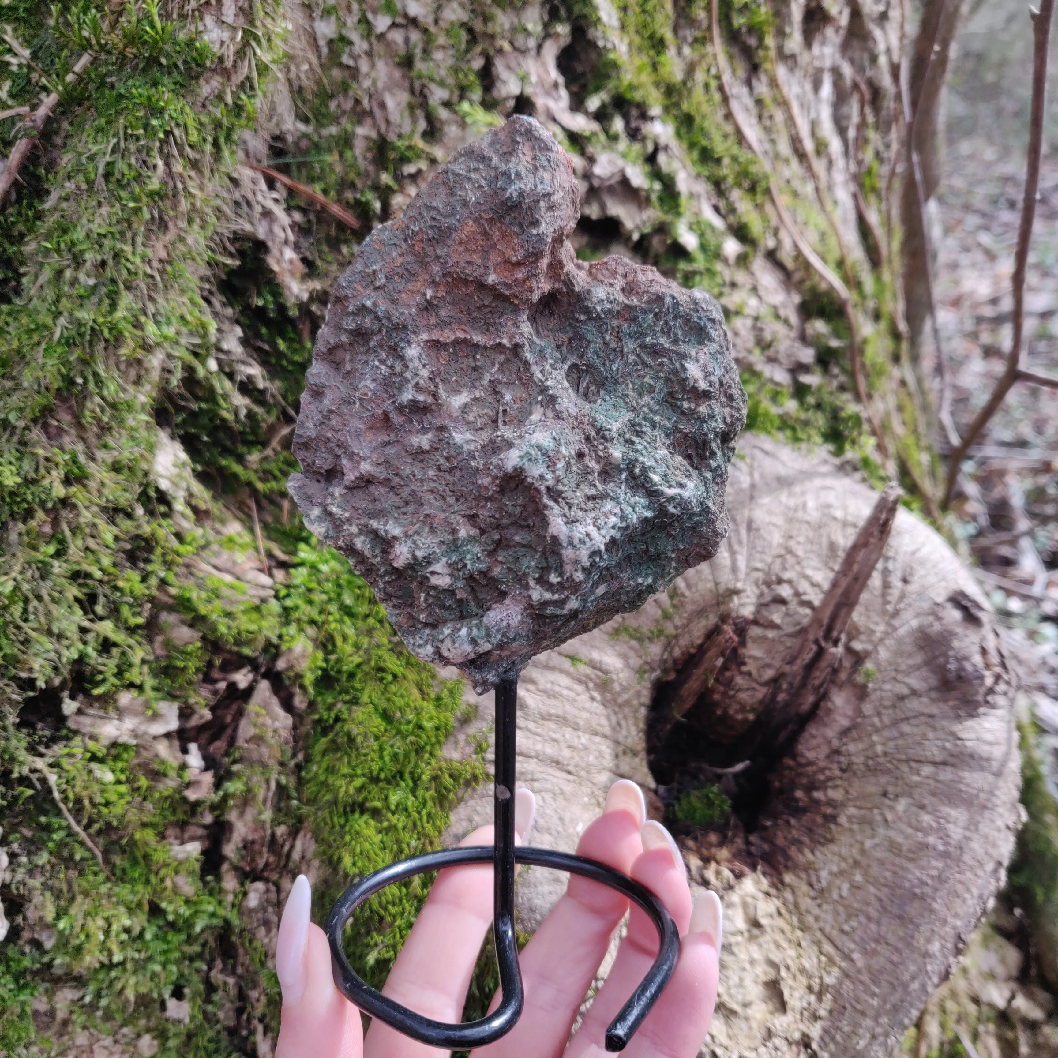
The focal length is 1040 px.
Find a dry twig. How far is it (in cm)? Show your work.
Pixel: (820, 641)
Endpoints: (759, 766), (898, 487)
Size in pixels = √((898 - 759)² + (766 - 487)²) = 312 px
Actual size ≈ 7.7 cm
Distance = focal length × actual size / size in pixels = 1040 × 7.7 / 312 = 25.7 cm
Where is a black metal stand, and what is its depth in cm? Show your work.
Pixel: (500, 917)
Endpoints: (332, 965), (637, 883)
Size in pixels = √((637 - 332)² + (965 - 883)²) = 316 px
Actual size ≈ 6.0 cm
Distance = focal length × actual size / size in pixels = 1040 × 6.0 / 316 = 19.7 cm
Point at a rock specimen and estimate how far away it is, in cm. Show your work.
Pixel: (514, 418)
Endpoints: (497, 130), (527, 659)
Size in pixels = √((527 - 497)² + (659 - 130)²) = 530 px
Actual size ≈ 9.4 cm
Distance = focal length × actual size / size in pixels = 1040 × 9.4 / 530 = 18.4 cm
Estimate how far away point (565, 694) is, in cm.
24.0
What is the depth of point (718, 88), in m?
0.295
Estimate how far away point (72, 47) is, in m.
0.213
